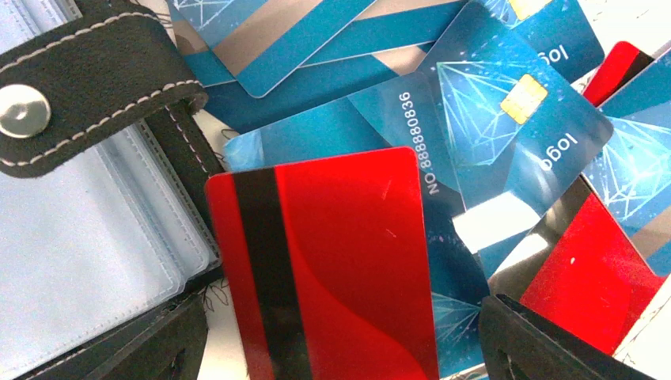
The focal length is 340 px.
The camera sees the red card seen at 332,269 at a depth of 0.09 m.
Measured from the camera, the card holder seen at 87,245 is 0.08 m away.
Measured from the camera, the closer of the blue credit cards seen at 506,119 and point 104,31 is point 104,31.
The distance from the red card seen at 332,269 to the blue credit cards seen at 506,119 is 0.06 m.
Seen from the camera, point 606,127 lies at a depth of 0.09 m.
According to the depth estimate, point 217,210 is 0.09 m from the camera.
